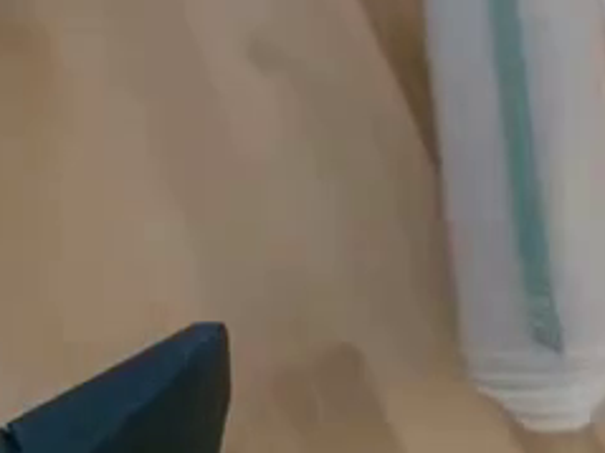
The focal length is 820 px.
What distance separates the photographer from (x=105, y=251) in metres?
0.256

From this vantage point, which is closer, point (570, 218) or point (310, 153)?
point (570, 218)

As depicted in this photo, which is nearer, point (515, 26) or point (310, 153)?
point (515, 26)

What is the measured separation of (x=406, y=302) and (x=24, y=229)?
0.380ft

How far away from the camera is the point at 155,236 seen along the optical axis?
0.842ft

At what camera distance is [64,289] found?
0.838ft

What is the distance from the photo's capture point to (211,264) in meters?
0.258

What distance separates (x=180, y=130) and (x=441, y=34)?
0.284ft

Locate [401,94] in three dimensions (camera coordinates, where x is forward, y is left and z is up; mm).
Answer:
(261, -32, 42)

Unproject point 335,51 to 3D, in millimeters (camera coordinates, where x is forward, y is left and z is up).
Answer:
(260, -11, 54)

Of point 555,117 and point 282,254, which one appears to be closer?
point 555,117

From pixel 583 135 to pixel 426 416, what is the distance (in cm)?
10.5

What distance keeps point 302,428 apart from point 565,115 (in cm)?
12.5

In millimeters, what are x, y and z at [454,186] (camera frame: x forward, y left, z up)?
(213, -40, 11)

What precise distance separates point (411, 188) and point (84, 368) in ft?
0.368

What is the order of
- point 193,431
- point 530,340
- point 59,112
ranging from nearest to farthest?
point 193,431 → point 530,340 → point 59,112

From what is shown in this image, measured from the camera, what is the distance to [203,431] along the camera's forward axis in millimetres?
98

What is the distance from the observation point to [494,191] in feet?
0.671

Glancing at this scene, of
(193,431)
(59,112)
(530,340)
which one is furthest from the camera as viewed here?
(59,112)

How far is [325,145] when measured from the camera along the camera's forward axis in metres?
0.259

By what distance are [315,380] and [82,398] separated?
17.9 centimetres

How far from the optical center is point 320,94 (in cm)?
25.9

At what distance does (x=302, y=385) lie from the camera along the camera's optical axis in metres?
0.259
